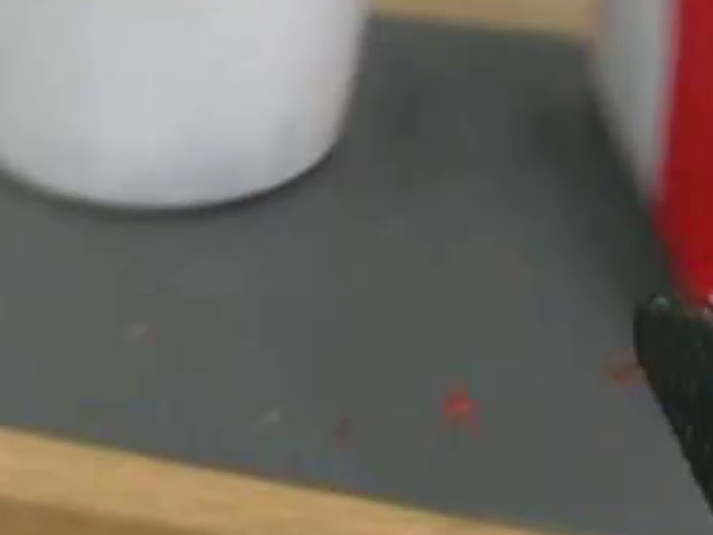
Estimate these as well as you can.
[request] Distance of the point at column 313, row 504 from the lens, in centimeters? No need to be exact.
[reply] Its depth is about 23 cm.
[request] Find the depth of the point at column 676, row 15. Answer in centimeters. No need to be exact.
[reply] It's 29 cm away.
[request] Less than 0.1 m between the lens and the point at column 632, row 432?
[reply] no
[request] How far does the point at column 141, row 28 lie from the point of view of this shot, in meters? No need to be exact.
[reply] The depth is 0.29 m.
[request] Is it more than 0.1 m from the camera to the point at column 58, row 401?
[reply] yes
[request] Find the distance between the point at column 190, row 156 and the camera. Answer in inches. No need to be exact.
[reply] Depth: 13 in.
